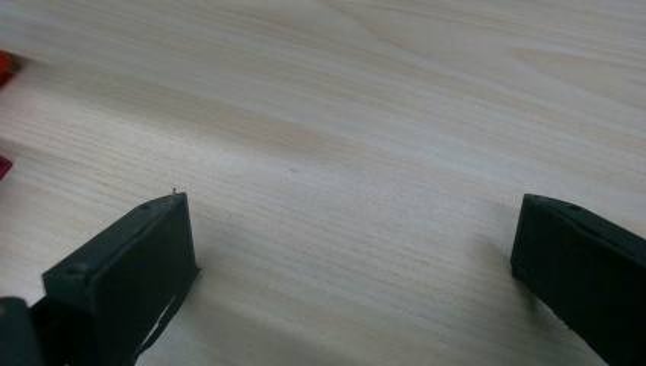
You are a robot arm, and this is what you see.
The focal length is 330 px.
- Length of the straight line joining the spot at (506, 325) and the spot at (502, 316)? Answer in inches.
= 0.1
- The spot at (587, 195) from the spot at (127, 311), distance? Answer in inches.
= 5.2
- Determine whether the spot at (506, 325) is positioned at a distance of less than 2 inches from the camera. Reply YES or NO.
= NO
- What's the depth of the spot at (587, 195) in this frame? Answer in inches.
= 4.2
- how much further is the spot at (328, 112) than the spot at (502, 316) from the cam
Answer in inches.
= 1.3
